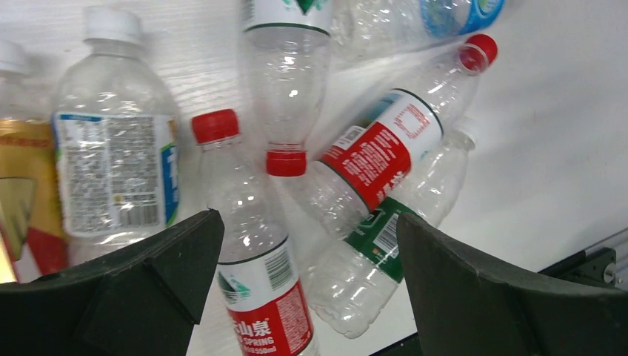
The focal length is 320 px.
Operator: How far is the red-label bottle at (260, 297) from me, looking through this camera? In centimetres, please. Return JSON.
Robot: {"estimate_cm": 23.0}
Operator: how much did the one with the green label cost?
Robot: can't tell from the photo
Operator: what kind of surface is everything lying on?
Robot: they're lying on a plain, light-coloured flat surface.
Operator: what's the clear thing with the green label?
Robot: a plastic bottle
